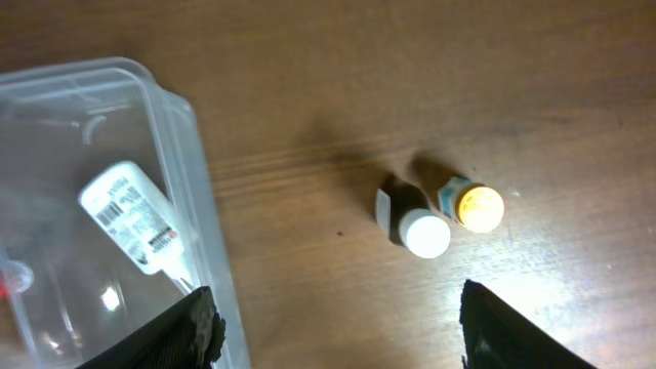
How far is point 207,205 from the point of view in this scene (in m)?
0.324

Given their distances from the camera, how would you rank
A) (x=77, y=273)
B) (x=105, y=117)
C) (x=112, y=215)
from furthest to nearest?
(x=77, y=273) → (x=105, y=117) → (x=112, y=215)

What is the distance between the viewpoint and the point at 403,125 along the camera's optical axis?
0.321 metres

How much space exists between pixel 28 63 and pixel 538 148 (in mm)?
493

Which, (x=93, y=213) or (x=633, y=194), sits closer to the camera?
(x=93, y=213)

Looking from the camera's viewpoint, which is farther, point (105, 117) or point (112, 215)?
point (105, 117)

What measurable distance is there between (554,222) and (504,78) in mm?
157

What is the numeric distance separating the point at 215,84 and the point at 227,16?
62mm

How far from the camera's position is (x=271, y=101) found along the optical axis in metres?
0.315

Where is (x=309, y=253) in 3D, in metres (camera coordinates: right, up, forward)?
(-0.016, -0.071, 0.338)

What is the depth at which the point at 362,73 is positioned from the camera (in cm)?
31.3

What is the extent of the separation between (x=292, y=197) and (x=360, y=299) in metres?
0.129

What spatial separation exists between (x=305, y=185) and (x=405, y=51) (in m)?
0.158

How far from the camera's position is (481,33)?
0.310m

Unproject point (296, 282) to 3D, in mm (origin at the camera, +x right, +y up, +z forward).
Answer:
(-29, -102, 342)

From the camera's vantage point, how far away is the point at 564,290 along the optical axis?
0.351 metres

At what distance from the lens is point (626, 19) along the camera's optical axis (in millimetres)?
312

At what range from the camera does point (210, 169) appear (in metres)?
0.324

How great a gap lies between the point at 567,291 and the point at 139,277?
448 millimetres

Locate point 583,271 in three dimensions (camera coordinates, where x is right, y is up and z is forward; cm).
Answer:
(27.4, -9.3, 34.8)

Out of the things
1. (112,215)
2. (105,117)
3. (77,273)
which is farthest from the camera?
(77,273)

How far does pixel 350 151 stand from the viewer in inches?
12.74

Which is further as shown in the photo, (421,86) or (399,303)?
(399,303)
